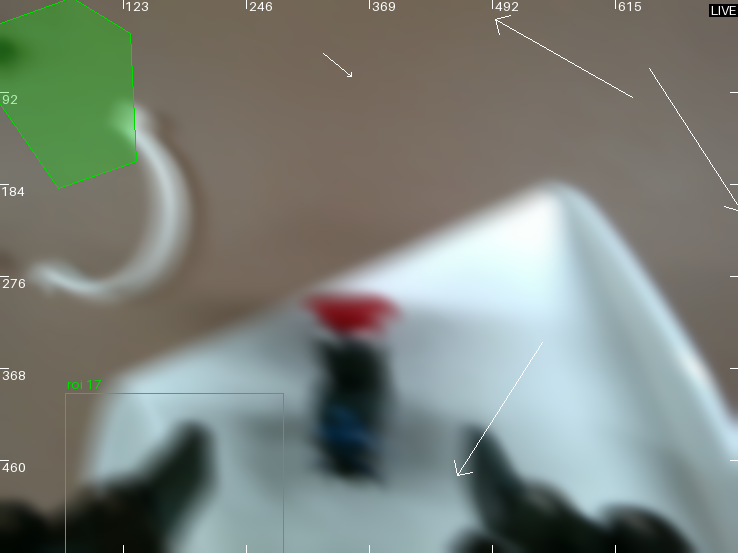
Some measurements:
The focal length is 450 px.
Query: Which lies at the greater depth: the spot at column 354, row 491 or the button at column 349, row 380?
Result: the spot at column 354, row 491
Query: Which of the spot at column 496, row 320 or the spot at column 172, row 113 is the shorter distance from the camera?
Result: the spot at column 496, row 320
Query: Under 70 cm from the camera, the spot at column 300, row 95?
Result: yes
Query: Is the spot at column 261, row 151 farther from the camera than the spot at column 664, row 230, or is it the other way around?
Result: the spot at column 261, row 151
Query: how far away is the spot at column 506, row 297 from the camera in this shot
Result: 21.2 cm
